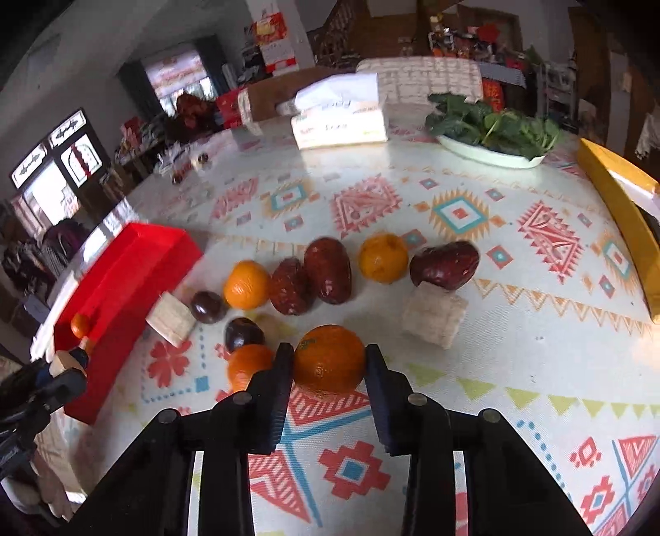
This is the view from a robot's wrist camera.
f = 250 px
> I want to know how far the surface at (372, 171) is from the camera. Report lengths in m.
approximately 0.270 meters
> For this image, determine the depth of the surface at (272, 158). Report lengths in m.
approximately 0.377 meters
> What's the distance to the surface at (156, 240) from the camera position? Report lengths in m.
approximately 0.297 meters
